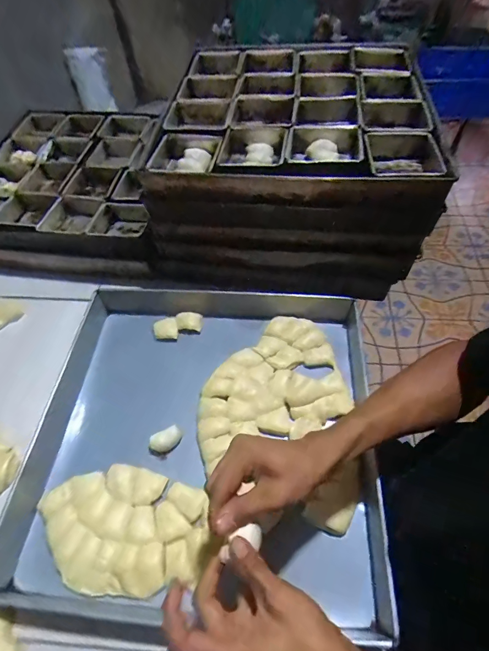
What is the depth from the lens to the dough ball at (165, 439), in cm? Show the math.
Edge pixels: (149, 449), (182, 433)
Real span parallel to the image plane ≈ 5.4 cm
Apparent span = √((182 − 149)² + (449 − 433)²) = 37 px
Focal length ≈ 350 px
Distance = focal length × real span / apparent span = 350 × 5.4 / 37 = 51.1 cm
